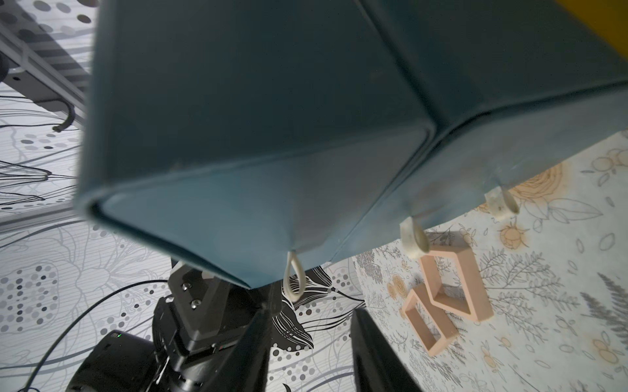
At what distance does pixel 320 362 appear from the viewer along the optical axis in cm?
61.0

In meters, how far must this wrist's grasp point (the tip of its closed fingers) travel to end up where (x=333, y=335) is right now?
0.626

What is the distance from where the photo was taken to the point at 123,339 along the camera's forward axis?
8.99 inches

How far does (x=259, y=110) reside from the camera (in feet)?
0.132

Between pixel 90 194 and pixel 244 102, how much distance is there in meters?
0.027

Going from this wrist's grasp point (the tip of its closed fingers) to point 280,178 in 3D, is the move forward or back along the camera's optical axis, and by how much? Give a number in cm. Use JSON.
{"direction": "back", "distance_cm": 5.0}

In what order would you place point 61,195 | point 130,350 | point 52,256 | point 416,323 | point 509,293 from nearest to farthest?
point 509,293 → point 130,350 → point 416,323 → point 61,195 → point 52,256

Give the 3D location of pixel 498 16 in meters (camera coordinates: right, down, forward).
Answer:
(0.052, -0.046, 0.061)

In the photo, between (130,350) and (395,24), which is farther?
(130,350)

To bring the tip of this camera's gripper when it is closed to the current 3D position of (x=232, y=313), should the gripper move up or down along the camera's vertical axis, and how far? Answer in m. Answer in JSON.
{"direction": "down", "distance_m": 0.054}

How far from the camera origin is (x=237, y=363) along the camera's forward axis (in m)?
0.064

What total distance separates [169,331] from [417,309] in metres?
0.347

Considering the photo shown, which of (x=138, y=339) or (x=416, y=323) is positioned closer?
(x=138, y=339)

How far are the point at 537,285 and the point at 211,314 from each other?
0.273m

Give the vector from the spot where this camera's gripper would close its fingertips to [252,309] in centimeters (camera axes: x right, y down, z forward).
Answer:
(-5.9, 5.6, 12.6)

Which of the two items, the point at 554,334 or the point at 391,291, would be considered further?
the point at 391,291

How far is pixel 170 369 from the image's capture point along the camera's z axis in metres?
0.219

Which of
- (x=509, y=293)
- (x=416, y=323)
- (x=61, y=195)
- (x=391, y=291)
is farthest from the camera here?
(x=61, y=195)

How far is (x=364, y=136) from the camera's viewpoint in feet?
0.140

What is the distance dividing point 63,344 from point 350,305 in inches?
28.63

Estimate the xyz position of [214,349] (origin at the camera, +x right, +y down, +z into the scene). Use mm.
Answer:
(-92, 137, 210)

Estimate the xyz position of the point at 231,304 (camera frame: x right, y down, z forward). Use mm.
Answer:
(-77, 98, 213)

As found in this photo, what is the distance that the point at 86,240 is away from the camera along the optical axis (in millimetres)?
581

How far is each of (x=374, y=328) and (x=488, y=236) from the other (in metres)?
0.198

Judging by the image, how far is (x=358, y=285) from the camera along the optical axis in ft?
2.190

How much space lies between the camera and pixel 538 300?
182mm

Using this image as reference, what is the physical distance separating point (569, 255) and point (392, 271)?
27.0cm
